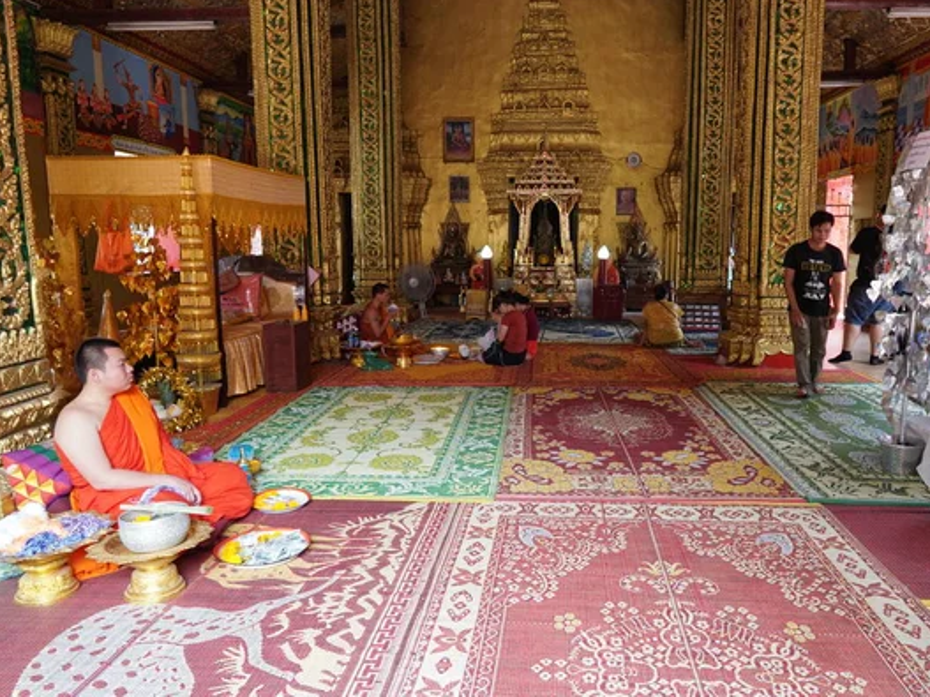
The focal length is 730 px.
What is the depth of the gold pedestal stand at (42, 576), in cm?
294.1
